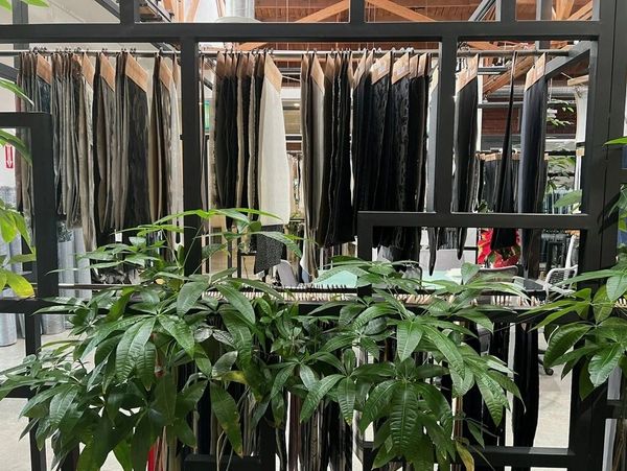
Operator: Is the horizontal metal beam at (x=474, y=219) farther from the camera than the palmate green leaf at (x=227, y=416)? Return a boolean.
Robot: True
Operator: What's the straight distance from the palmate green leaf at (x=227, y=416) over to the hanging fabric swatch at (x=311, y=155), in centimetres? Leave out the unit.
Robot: 95.3
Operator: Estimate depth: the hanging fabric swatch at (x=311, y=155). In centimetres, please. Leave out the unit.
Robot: 211.3
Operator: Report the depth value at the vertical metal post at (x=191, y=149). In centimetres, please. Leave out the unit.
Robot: 184.5
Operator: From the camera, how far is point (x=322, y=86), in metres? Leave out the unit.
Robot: 2.115
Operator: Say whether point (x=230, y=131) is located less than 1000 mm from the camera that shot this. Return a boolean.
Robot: False
